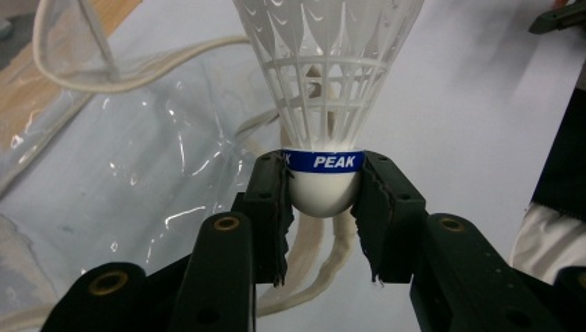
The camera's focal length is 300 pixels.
- Give the depth of the point at (547, 24) relative to the camera. Give it in cm. Just the number.
= 27.1
- Next, the distance between the point at (517, 199) and the point at (163, 233). Give it in cm. Just the number.
= 36.0
- Is the point at (539, 201) or the point at (163, 233) the nearer one?
= point at (163, 233)
- Give the 3D distance separating the point at (24, 264) and the point at (539, 201). Give it in cm. Just the number.
= 54.4
- Depth estimate for the point at (24, 264), please. Give it in cm. Just the number.
= 28.2
- What is the depth value of the point at (90, 136) (cm)? Just the number.
= 31.8
